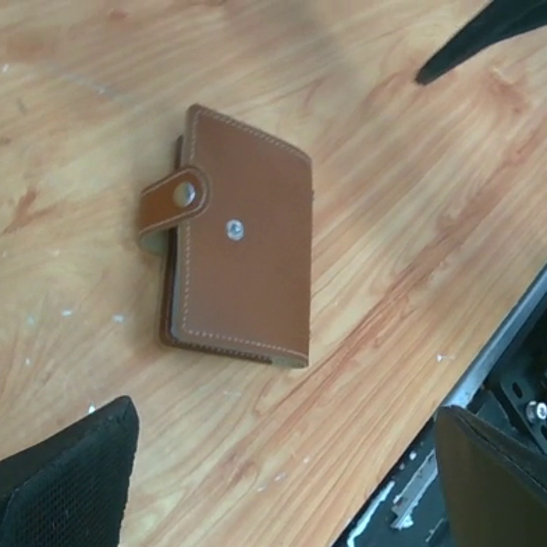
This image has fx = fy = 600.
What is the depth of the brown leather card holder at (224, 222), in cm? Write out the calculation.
Real span ≈ 10.6 cm
Opposite edges: (222, 354), (227, 117)
Span in the image = √((227 - 222)² + (354 - 117)²) = 237 px
Distance = focal length × real span / span in the image = 600 × 10.6 / 237 = 26.8 cm
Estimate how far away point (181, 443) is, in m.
0.26
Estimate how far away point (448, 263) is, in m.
0.37
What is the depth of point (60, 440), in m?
0.12
